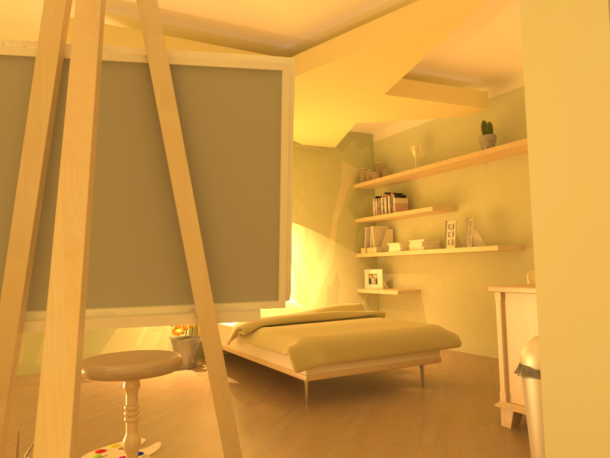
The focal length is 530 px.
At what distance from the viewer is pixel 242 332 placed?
3.77m

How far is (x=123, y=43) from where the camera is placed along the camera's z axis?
318 centimetres

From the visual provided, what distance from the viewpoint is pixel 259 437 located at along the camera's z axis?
269 centimetres

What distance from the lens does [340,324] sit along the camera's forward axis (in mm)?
3826

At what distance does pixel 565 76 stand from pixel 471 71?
2638 millimetres

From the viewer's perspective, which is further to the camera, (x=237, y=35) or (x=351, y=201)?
(x=351, y=201)

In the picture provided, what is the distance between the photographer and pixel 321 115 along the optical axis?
4.63 meters

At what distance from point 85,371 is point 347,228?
4552mm

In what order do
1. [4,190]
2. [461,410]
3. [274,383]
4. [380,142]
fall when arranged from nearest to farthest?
[4,190]
[461,410]
[274,383]
[380,142]

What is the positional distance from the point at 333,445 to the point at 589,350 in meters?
1.28

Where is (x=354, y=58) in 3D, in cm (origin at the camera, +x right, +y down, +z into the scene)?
(31, -108, 338)

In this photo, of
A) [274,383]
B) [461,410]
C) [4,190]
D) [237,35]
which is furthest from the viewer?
[274,383]

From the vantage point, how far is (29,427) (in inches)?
117

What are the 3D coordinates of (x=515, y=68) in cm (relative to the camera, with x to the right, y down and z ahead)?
(171, -130, 431)

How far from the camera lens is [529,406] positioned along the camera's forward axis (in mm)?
2210

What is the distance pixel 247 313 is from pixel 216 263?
0.17 m

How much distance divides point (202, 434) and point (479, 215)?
321cm

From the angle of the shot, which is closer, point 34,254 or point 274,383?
point 34,254

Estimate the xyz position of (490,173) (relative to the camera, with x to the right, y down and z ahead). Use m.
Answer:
(1.65, -0.50, 4.76)

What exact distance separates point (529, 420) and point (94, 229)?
1873mm

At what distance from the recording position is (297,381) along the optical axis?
3.97m

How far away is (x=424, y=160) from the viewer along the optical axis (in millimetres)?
5537

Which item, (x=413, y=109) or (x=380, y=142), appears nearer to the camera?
(x=413, y=109)
